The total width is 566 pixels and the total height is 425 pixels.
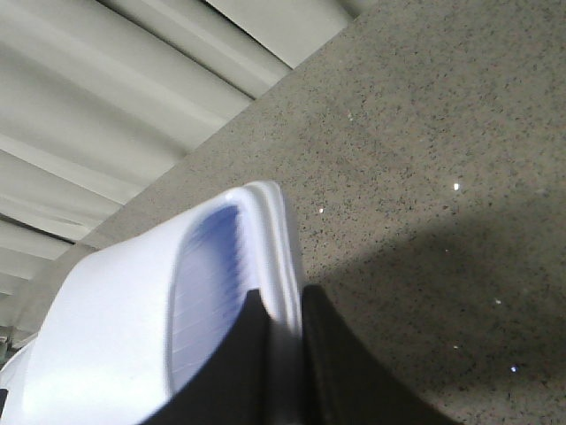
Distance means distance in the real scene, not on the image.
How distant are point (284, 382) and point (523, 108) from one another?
0.915 ft

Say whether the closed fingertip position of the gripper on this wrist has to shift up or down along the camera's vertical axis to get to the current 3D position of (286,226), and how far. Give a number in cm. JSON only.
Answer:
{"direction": "up", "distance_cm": 2.5}

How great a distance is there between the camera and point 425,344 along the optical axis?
0.910 ft

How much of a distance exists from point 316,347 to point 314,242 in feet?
1.020

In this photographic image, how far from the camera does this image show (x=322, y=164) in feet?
1.409

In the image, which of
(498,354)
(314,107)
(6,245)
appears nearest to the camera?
(498,354)

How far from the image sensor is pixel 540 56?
0.300 m

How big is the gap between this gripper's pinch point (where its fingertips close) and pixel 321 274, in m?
0.255

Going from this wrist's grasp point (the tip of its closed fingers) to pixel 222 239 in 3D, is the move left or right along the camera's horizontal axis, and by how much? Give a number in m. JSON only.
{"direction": "left", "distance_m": 0.025}

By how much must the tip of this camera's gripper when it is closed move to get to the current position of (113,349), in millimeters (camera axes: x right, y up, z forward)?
(-61, -19, 35)

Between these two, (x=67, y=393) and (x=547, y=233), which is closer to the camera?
(x=67, y=393)

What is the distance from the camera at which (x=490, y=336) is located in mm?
251

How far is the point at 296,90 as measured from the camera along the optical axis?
0.522 metres

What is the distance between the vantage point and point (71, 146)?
662mm

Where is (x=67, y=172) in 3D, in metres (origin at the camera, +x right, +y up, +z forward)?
(-0.359, 0.051, 0.717)

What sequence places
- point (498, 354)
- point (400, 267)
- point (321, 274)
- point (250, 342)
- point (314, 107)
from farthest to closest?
point (314, 107) > point (321, 274) > point (400, 267) > point (498, 354) > point (250, 342)

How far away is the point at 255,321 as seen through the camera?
0.093m

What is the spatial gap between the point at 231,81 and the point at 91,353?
0.473m

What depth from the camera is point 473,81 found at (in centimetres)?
33.4

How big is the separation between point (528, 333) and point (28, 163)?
74.5 cm

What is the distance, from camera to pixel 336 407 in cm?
6.4

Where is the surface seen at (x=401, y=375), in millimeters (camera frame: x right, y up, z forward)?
(74, -111, 281)

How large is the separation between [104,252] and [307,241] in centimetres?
23.1

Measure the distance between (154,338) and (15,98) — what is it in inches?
22.88

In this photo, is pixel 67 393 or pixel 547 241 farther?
pixel 547 241

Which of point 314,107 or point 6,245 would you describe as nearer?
point 314,107

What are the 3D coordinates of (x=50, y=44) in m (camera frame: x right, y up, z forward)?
(-0.295, 0.198, 0.547)
